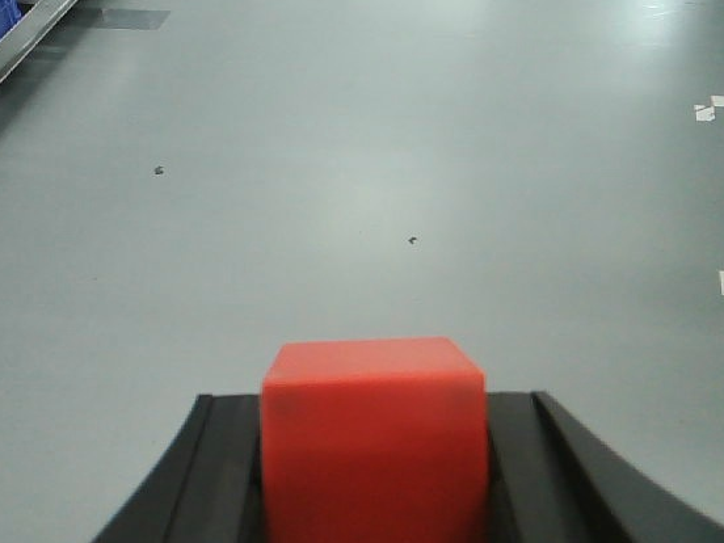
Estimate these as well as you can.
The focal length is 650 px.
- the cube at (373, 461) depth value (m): 0.10
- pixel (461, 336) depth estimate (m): 1.31
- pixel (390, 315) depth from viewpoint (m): 1.37
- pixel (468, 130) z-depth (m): 1.69
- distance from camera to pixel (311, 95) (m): 1.86
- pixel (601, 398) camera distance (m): 1.20
